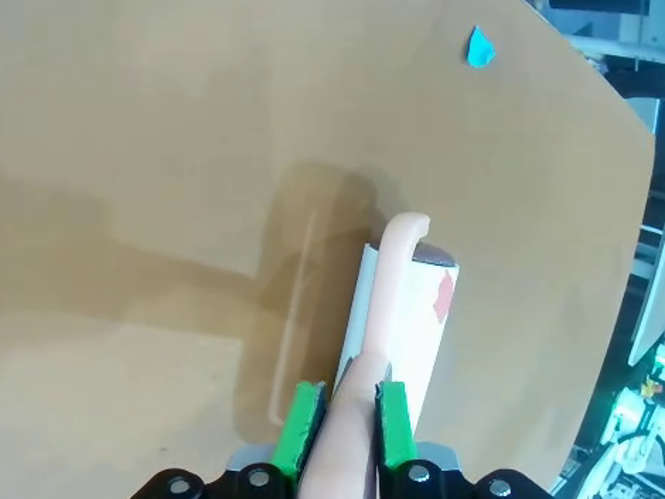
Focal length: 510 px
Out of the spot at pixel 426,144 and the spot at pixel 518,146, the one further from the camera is the spot at pixel 518,146.
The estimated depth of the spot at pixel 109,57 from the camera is 13.9 centimeters.
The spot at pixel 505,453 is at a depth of 49.2 centimeters.
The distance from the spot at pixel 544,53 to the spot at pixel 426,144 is 15.2 centimeters.
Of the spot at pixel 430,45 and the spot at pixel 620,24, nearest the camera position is the spot at pixel 430,45.
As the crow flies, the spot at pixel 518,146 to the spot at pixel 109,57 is 27.2 centimeters.
